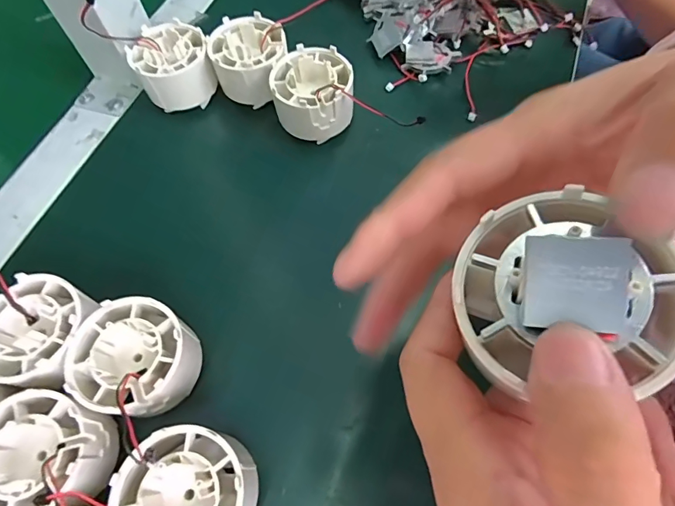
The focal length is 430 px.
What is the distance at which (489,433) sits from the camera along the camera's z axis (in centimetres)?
10.2

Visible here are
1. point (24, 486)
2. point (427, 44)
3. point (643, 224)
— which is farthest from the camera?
point (427, 44)

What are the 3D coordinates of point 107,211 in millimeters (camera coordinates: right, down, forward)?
(-148, -27, 281)

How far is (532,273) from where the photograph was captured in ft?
0.31

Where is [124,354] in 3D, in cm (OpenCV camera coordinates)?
(-10.2, 4.9, 21.0)

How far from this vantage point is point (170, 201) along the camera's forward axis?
0.29 metres

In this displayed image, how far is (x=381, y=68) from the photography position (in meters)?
0.32

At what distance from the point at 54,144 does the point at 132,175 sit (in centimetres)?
6.9

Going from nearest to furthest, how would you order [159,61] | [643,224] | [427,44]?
1. [643,224]
2. [159,61]
3. [427,44]

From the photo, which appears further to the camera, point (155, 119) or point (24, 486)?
point (155, 119)

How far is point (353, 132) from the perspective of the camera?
0.29 metres

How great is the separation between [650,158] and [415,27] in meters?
0.27

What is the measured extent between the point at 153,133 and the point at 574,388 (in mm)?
307

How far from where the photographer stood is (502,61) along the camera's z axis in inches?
12.72

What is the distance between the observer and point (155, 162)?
301 millimetres

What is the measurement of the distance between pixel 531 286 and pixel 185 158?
10.50 inches

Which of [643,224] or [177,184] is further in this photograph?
[177,184]

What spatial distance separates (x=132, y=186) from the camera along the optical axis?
292mm

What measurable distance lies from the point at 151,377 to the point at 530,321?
0.557ft

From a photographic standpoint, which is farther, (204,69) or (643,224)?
(204,69)

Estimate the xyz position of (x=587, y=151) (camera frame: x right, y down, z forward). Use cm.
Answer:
(7.1, -2.9, 12.0)

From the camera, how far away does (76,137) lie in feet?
1.02
